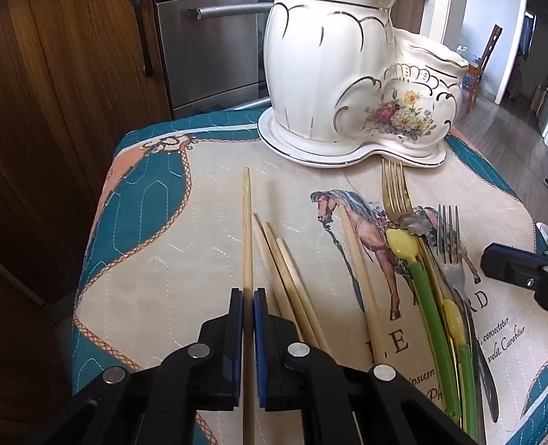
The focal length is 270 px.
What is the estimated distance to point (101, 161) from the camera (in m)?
0.403

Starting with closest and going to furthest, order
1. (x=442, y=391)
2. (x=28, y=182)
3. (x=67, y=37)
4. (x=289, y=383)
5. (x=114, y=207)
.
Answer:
(x=289, y=383), (x=442, y=391), (x=114, y=207), (x=67, y=37), (x=28, y=182)

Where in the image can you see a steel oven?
(214, 53)

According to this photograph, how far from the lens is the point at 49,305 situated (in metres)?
0.477

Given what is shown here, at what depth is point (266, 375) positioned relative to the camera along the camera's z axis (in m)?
0.066

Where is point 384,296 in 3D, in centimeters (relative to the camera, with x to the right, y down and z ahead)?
(6.7, 4.3, 15.1)

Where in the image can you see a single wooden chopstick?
[247,225]

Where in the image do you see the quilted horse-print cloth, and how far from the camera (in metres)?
[170,252], 0.160 metres

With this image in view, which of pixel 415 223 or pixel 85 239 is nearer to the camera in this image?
pixel 415 223

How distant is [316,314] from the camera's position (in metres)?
0.143

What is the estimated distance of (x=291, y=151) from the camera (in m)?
0.200

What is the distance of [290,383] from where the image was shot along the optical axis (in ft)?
0.211

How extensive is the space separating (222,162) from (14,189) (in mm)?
397

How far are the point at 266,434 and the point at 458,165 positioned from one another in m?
0.300

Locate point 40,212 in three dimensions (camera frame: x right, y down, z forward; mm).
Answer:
(-418, -24, 359)

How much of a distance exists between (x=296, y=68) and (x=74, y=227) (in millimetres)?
507

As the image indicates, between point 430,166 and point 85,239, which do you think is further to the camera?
point 85,239

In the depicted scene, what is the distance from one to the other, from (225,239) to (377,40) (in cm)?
15.8

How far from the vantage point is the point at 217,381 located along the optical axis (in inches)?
2.48

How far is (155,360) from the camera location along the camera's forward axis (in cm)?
11.7
